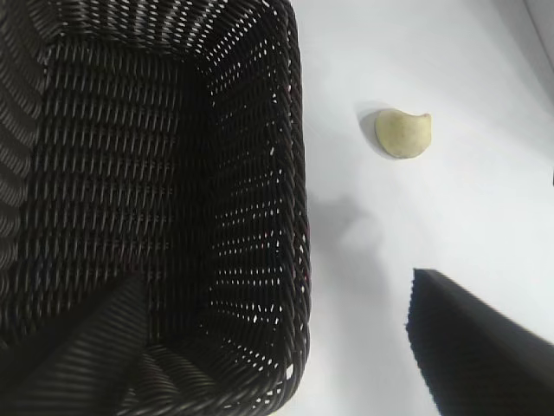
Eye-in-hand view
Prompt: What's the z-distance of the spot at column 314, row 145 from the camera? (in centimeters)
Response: 53.0 cm

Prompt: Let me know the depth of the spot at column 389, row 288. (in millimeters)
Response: 512 mm

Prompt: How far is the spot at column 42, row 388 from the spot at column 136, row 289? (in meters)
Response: 0.044 m

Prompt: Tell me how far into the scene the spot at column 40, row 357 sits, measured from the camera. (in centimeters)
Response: 7.3 cm

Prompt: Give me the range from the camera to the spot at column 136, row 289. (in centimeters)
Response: 10.7 cm

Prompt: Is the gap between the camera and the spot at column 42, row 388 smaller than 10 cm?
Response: Yep

